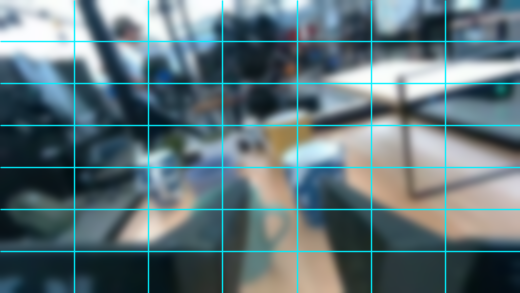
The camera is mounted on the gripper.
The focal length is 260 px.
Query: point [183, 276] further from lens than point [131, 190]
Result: No
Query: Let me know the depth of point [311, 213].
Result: Roughly 367 millimetres
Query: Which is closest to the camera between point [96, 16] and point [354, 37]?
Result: Point [96, 16]
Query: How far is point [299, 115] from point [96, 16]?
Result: Roughly 633 millimetres
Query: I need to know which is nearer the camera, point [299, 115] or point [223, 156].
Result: Point [223, 156]
